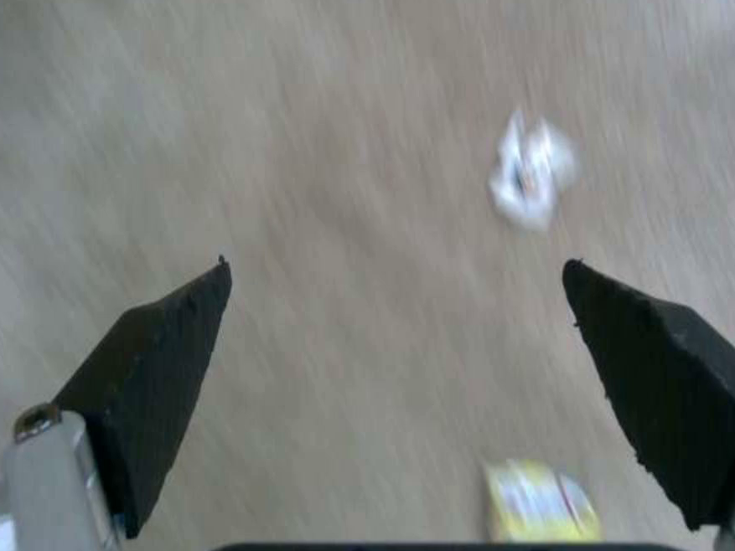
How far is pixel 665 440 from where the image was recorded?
84 millimetres

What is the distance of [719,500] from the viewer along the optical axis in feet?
0.240

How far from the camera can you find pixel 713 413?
7.3 cm

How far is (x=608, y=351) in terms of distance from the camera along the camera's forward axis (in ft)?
0.333

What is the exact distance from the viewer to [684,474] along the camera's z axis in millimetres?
79

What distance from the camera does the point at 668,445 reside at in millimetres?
83
